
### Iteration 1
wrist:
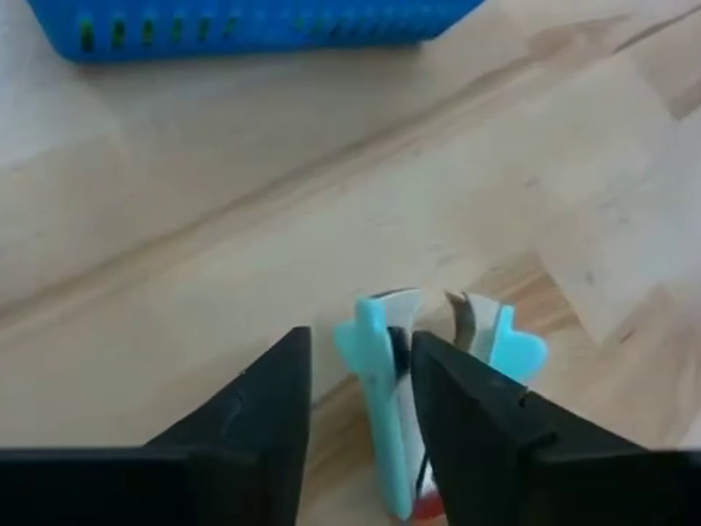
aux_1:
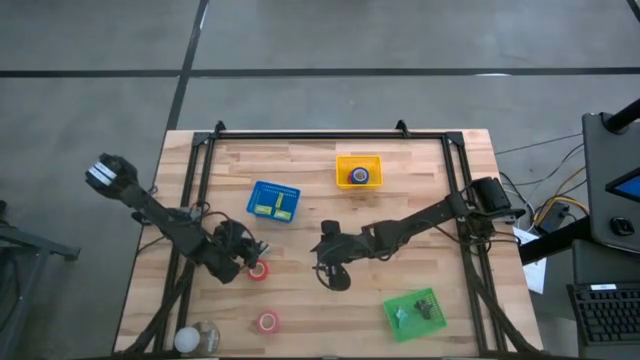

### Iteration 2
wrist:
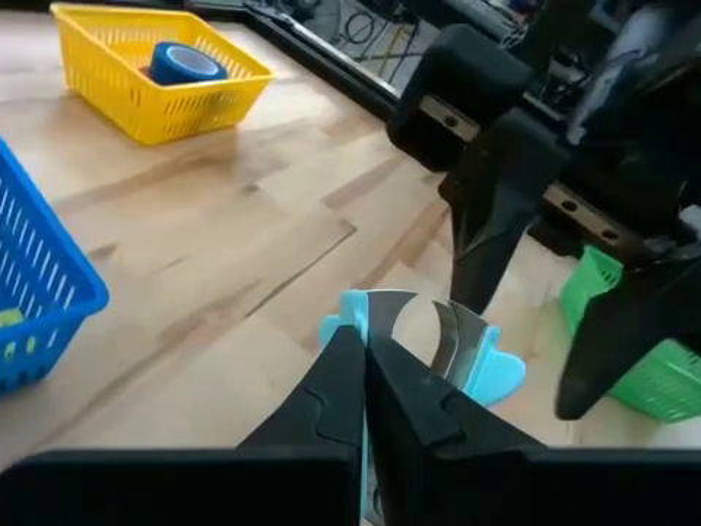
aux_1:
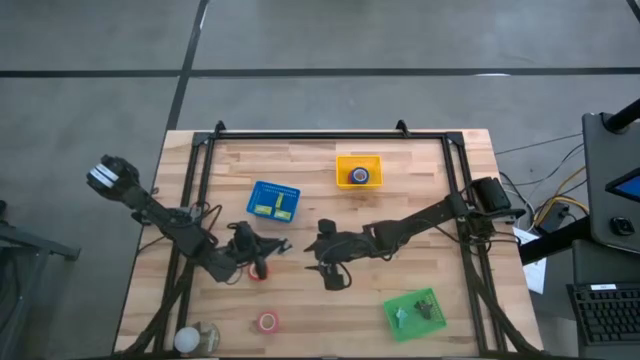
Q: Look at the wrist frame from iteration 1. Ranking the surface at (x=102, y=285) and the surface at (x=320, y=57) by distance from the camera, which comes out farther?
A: The more distant is the surface at (x=320, y=57).
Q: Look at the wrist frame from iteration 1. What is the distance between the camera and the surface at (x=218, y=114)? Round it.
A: The camera is 14 centimetres from the surface at (x=218, y=114).
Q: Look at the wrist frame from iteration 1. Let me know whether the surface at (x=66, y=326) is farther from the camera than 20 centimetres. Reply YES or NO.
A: NO
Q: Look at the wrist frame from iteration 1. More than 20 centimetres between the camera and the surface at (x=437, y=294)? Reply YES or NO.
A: NO
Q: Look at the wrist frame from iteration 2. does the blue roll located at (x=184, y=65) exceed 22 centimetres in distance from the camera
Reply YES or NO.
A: YES
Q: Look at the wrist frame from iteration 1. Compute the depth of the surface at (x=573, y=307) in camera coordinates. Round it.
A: 18 centimetres or so.
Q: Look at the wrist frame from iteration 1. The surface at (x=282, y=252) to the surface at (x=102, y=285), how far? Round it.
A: It's about 5 centimetres.
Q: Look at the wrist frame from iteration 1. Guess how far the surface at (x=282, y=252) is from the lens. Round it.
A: 14 centimetres from the camera.
